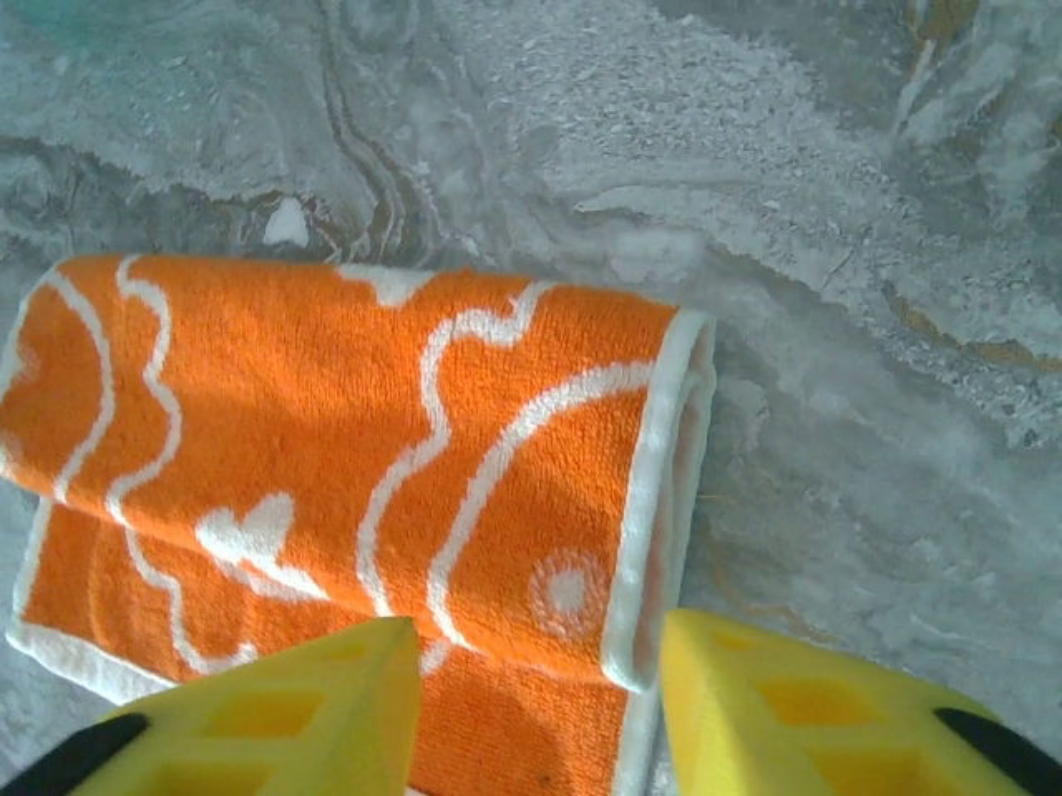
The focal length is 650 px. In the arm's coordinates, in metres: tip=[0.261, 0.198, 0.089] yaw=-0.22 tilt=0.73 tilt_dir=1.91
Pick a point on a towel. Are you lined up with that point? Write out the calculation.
Towel: pixel (364, 433)
Spot straight below the gripper: (629, 603)
Gap right in the picture ~ -0.077 m
Gap up in the picture ~ 0.040 m
Picture right, in the arm's axes = (cos(yaw), sin(yaw)) = (cos(-0.22), sin(-0.22)) = (0.976, -0.218)
Picture up, in the arm's axes = (-sin(yaw), cos(yaw)) = (0.218, 0.976)
Move = gap right * picture right + gap up * picture up = -0.077 * (0.976, -0.218) + 0.040 * (0.218, 0.976) = (-0.066, 0.056) m
Goal = tip + move = (0.261, 0.198) + (-0.066, 0.056) = (0.195, 0.254) m
Length of the move = sqrt((-0.066)**2 + 0.056**2) = 0.087 m
Lined up (within 0.02 m)? 0.087 >= 0.02, so no
